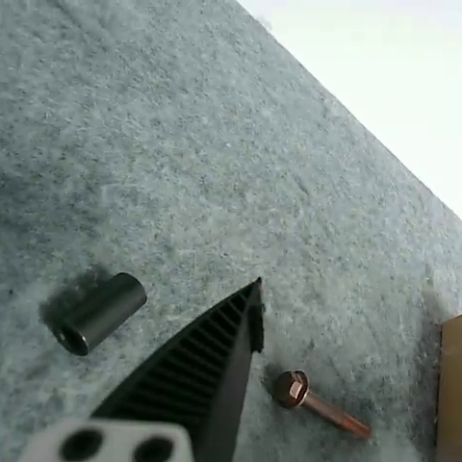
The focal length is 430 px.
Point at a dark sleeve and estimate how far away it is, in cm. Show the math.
Pixel: (99, 312)
Edges: (87, 291), (111, 333)
Size in pixels = √((111 − 87)² + (333 − 291)²) = 48 px
Actual size ≈ 1.9 cm
Depth = focal length × actual size ÷ size in pixels = 430 × 1.9 ÷ 48 = 17.0 cm
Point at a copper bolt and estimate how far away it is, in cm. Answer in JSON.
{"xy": [320, 405], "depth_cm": 23.0}
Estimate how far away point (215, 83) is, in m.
0.307
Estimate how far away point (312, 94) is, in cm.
40.8
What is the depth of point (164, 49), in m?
0.285
